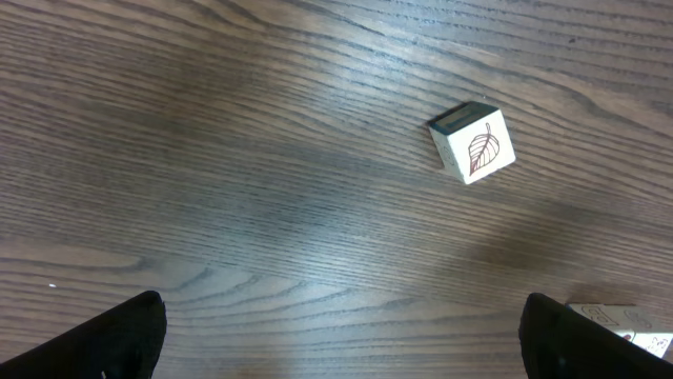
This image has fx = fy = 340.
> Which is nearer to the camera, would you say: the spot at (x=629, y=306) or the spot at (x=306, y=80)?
The spot at (x=306, y=80) is the nearer one.
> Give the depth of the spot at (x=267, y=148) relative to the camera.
Looks like 20 centimeters.
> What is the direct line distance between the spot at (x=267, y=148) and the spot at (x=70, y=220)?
approx 13 centimeters
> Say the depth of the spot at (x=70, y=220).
Roughly 20 centimeters.
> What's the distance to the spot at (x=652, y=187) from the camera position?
I'd estimate 23 centimeters.
